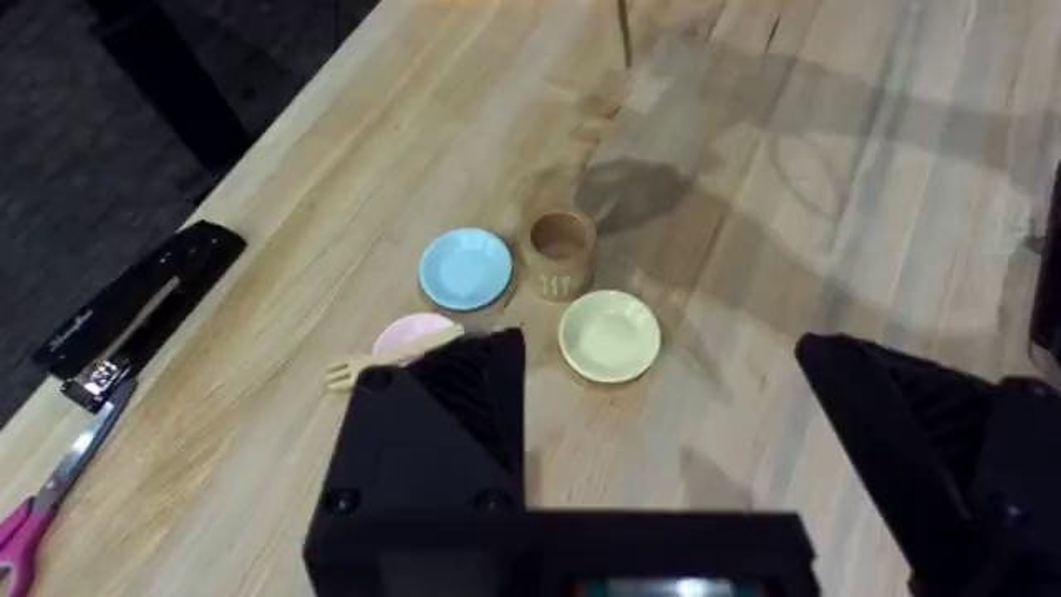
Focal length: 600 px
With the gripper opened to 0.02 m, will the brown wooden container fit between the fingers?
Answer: no
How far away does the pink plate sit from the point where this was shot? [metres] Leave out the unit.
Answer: 0.494
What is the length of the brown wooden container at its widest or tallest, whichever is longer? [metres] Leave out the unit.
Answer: 0.076
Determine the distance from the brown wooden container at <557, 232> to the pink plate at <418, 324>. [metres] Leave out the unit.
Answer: 0.136
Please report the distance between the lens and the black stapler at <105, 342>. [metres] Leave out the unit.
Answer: 0.467
